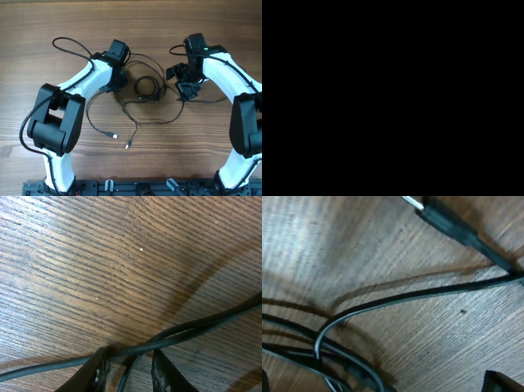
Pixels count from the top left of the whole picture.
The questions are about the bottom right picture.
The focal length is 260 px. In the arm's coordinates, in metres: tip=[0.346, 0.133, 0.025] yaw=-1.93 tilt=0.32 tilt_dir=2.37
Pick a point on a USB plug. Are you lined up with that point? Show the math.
USB plug: pixel (418, 200)
Spot straight below the gripper: (389, 311)
Offset right in the image ≈ 0.007 m
Offset up in the image ≈ 0.054 m
Image right, in the arm's axes = (cos(yaw), sin(yaw)) = (cos(-1.93), sin(-1.93)) = (-0.352, -0.936)
Image up, in the arm's axes = (-sin(yaw), cos(yaw)) = (0.936, -0.352)
Move = offset right × image right + offset up × image up = 0.007 × (-0.352, -0.936) + 0.054 × (0.936, -0.352) = (0.048, -0.026) m
New position = tip + move = (0.346, 0.133) + (0.048, -0.026) = (0.394, 0.107) m
Distance to move = √(0.048² + (-0.026)²) = 0.055 m
Lined up (within 0.02 m)? 0.055 ≥ 0.02, so no
